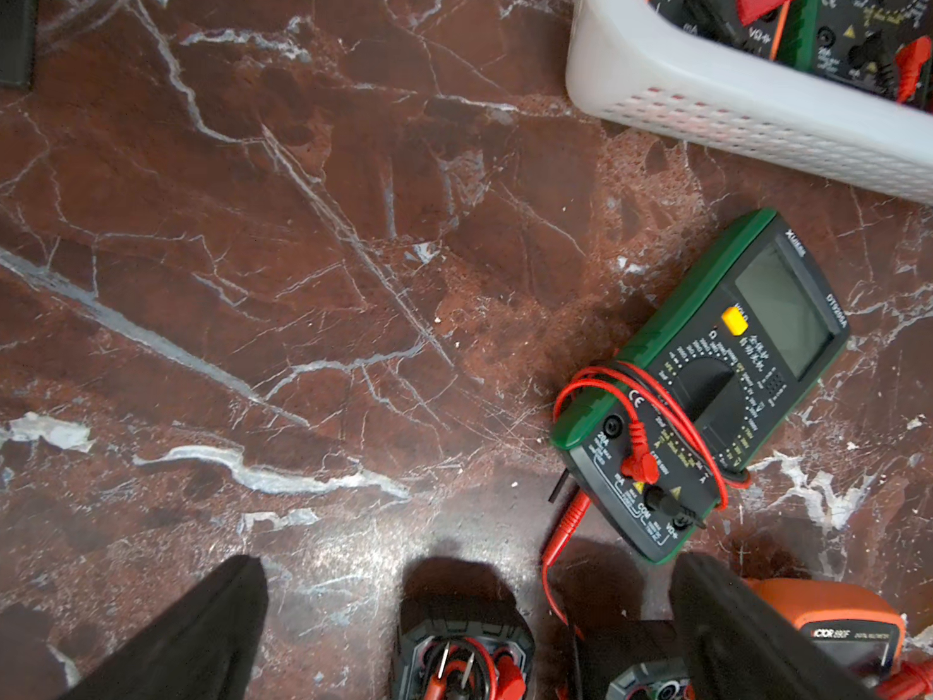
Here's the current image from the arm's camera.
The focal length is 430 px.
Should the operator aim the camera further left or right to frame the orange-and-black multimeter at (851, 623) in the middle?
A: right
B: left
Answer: A
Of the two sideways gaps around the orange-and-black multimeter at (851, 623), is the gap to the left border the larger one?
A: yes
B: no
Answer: A
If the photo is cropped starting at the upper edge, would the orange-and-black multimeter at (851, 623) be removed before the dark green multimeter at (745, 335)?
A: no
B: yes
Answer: A
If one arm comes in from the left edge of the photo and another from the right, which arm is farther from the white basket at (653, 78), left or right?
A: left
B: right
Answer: A
